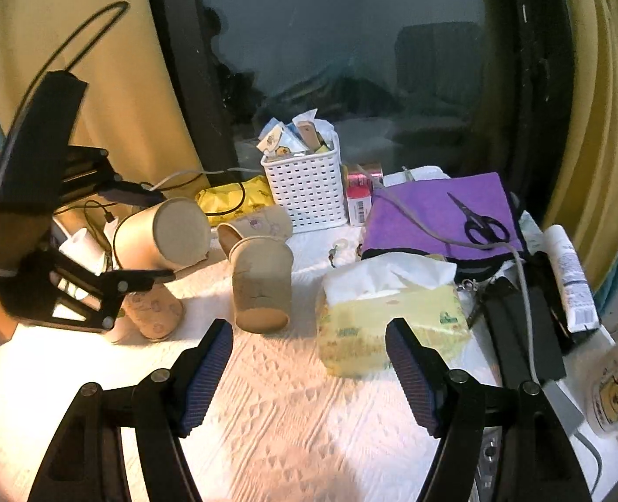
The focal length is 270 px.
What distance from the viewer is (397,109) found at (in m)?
0.55

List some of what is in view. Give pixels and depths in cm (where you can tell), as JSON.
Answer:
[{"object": "yellow tissue box", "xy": [362, 329], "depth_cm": 19.5}, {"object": "black case", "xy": [523, 317], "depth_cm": 18.2}, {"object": "white basket", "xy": [309, 188], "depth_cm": 34.9}, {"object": "purple cloth", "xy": [438, 209], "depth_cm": 31.7}, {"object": "purple-print cup", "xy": [255, 229]}, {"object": "white tablecloth", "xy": [313, 423], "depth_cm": 18.8}]

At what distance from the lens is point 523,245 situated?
0.771 feet

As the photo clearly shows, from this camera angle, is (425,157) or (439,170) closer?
(439,170)

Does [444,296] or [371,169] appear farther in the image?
[371,169]

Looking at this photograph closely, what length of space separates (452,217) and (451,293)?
148mm

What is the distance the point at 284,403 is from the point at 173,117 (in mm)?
404

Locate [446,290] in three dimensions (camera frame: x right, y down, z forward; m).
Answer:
(0.111, 0.032, 0.196)

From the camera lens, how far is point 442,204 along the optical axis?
0.32 m

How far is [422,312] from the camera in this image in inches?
7.47

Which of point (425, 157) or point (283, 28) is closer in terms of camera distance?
point (283, 28)

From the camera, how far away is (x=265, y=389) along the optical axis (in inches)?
8.63

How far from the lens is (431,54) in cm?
47.2

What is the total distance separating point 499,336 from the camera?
0.18m

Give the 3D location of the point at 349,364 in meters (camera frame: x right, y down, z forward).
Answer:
(0.032, 0.089, 0.196)

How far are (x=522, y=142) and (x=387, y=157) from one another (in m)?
0.48

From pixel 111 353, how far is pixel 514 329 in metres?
0.45

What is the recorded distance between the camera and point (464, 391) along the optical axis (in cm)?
6.3
